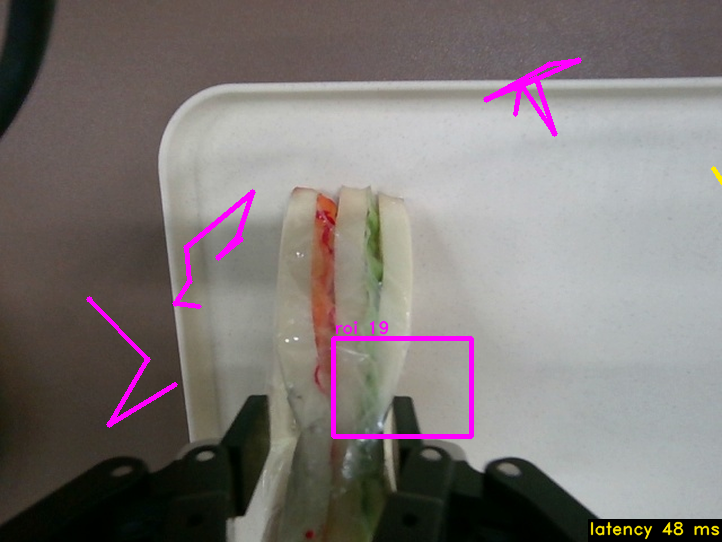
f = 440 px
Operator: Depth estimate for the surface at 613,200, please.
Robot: 0.182 m
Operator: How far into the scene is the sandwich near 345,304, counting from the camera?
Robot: 0.151 m
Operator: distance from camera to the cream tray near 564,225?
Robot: 0.186 m
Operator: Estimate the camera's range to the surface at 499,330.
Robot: 0.199 m
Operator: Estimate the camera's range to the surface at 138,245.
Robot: 0.207 m
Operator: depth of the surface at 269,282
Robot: 0.202 m
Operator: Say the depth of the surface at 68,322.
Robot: 0.220 m
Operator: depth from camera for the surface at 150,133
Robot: 0.193 m
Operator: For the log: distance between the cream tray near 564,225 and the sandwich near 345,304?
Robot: 0.103 m
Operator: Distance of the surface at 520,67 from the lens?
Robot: 0.173 m
